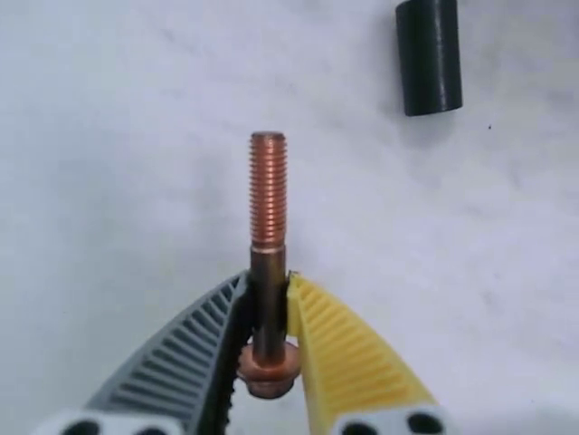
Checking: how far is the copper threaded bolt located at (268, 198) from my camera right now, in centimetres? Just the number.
11.0
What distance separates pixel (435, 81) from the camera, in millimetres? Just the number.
134
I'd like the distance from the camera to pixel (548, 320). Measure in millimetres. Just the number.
156
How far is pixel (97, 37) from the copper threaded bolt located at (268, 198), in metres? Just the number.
0.129
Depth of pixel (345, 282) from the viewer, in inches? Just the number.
6.8
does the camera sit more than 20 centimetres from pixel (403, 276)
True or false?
false
